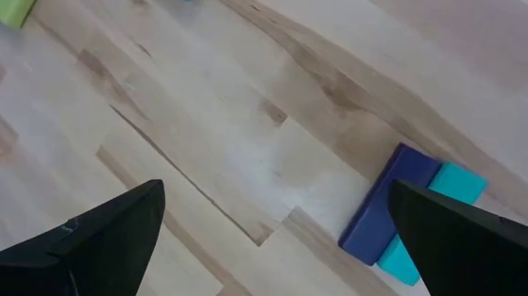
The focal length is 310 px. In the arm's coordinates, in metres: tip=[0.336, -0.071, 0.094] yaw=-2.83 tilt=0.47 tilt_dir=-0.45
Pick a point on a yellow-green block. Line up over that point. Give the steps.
Yellow-green block: pixel (13, 2)
Where the gripper would land: (323, 164)
Error right in the image ≈ -0.261 m
Error up in the image ≈ 0.135 m
Image right, in the arm's axes = (cos(yaw), sin(yaw)) = (cos(-2.83), sin(-2.83)) = (-0.952, -0.307)
Image up, in the arm's axes = (-sin(yaw), cos(yaw)) = (0.307, -0.952)
Move = error right · image right + error up · image up = -0.261 · (-0.952, -0.307) + 0.135 · (0.307, -0.952) = (0.290, -0.048) m
New position = tip + move = (0.336, -0.071) + (0.290, -0.048) = (0.626, -0.119) m
Length of the move = √(0.290² + (-0.048)²) = 0.294 m
Lined up to begin with (within 0.02 m)? 0.294 ≥ 0.02, so no
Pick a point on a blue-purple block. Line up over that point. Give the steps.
Blue-purple block: pixel (370, 233)
Where the gripper would land: (323, 164)
Error right in the image ≈ 0.030 m
Error up in the image ≈ -0.040 m
Image right, in the arm's axes = (cos(yaw), sin(yaw)) = (cos(-2.83), sin(-2.83)) = (-0.952, -0.307)
Image up, in the arm's axes = (-sin(yaw), cos(yaw)) = (0.307, -0.952)
Move = error right · image right + error up · image up = 0.030 · (-0.952, -0.307) + (-0.040) · (0.307, -0.952) = (-0.041, 0.029) m
New position = tip + move = (0.336, -0.071) + (-0.041, 0.029) = (0.295, -0.042) m
Length of the move = √((-0.041)² + 0.029²) = 0.050 m
Lined up to begin with (within 0.02 m)? 0.050 ≥ 0.02, so no
